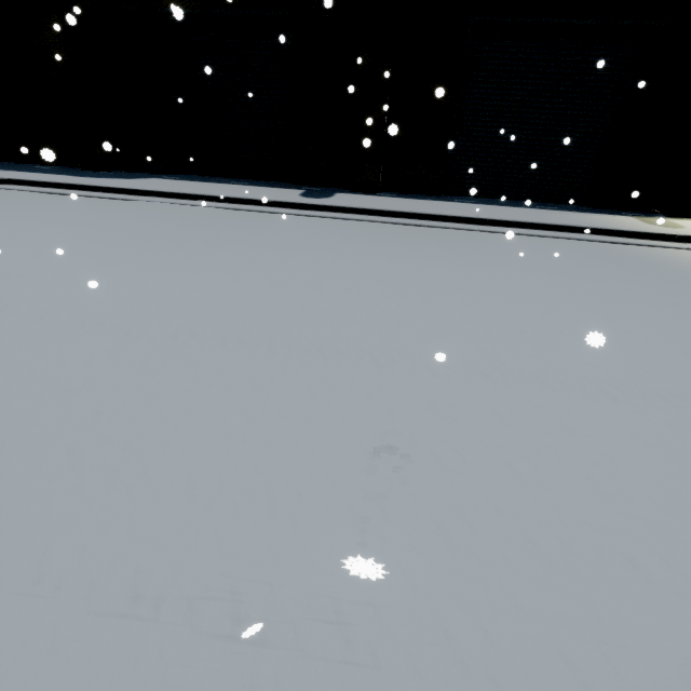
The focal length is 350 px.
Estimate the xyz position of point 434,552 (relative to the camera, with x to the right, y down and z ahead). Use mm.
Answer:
(610, 1415, 2365)

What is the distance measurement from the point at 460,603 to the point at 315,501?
1128 millimetres

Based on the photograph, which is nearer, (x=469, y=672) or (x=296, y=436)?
(x=469, y=672)

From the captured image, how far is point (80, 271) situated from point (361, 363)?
5282 millimetres

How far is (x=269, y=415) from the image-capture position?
3344 mm

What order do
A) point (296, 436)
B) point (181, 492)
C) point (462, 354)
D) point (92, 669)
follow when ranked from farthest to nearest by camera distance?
point (462, 354), point (296, 436), point (181, 492), point (92, 669)

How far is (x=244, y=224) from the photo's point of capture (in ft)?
28.8

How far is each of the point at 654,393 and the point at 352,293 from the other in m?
4.07

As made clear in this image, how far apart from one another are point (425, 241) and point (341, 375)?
5579mm

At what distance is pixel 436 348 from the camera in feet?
14.5

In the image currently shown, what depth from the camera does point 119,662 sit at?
1.83 m

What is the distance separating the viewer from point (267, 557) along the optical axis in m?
2.28

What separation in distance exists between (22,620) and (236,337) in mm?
3021

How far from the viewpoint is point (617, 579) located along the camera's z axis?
7.46ft

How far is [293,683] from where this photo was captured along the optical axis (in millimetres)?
1781

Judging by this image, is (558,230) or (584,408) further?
(558,230)

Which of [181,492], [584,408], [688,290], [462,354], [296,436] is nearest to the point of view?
[181,492]

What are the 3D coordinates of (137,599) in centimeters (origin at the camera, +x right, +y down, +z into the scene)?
(-124, 151, 206)

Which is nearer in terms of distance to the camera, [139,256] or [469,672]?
[469,672]

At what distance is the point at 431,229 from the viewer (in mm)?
9203

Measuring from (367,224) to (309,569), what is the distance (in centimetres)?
860

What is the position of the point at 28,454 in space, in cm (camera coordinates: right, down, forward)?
(-261, 89, 285)

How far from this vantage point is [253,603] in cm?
207
